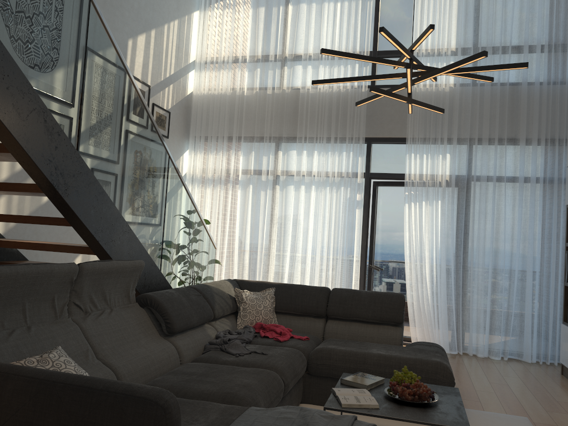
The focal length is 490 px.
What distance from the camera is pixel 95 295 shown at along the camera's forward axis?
273cm

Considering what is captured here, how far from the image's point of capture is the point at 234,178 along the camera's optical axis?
6.27m

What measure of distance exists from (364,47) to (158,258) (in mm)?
3889

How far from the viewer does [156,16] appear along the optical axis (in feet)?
18.7

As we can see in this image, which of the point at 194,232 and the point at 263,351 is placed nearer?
the point at 263,351

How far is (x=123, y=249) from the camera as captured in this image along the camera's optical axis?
3.17 m

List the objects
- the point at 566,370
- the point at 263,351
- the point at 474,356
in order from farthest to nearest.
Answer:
the point at 474,356, the point at 566,370, the point at 263,351

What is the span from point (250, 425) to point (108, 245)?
1572 millimetres

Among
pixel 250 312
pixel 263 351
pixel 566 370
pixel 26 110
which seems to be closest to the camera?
pixel 26 110

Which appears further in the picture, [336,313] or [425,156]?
[425,156]

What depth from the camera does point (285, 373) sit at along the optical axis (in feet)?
9.70

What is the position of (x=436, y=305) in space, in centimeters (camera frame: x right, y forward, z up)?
(171, 551, -103)

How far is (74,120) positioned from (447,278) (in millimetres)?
4307

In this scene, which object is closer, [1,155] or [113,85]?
[1,155]

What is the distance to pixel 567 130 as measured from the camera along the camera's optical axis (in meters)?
5.45

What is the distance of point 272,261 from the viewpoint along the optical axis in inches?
245

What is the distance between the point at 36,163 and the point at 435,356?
2821 mm

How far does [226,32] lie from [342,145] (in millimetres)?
2213

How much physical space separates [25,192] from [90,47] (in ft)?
2.95

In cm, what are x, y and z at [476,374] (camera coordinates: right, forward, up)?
(185, 471, -154)

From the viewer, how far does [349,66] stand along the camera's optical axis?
6124 mm

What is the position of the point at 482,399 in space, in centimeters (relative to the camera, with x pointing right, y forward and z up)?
(158, 393, -149)

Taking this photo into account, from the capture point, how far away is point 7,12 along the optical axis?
2260 millimetres
